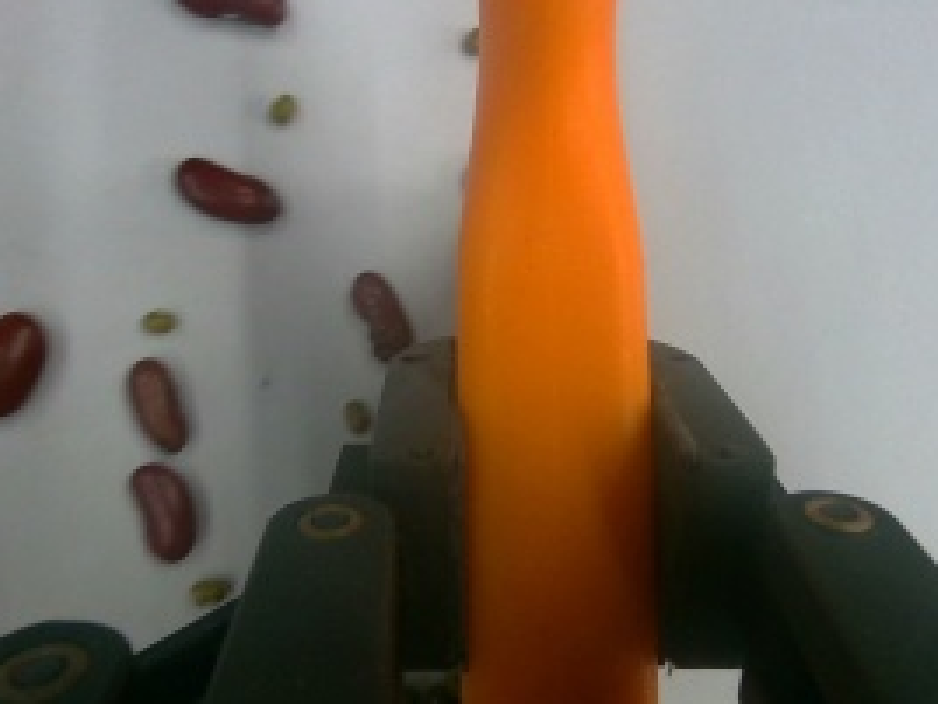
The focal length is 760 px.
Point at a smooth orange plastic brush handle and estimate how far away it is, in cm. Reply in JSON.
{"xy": [554, 309], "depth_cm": 7.1}
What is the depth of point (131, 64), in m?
0.121
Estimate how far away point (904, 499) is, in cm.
19.5
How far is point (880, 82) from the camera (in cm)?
19.5
